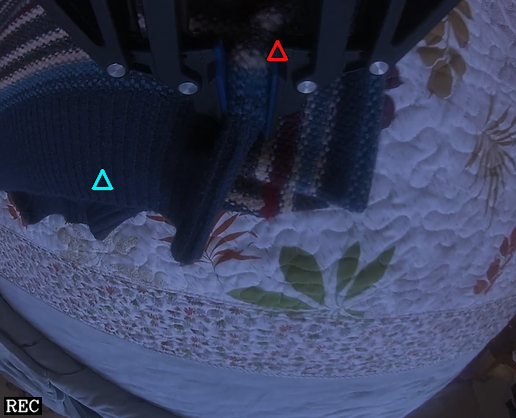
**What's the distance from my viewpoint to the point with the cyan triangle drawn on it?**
Seen from the camera, the point with the cyan triangle drawn on it lies at a depth of 13.1 centimeters.

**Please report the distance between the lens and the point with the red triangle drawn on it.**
From the viewpoint of this photo, the point with the red triangle drawn on it is 6.1 centimeters away.

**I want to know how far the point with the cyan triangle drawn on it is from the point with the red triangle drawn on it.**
The segment joining the point with the cyan triangle drawn on it and the point with the red triangle drawn on it has a length of 13.3 centimeters.

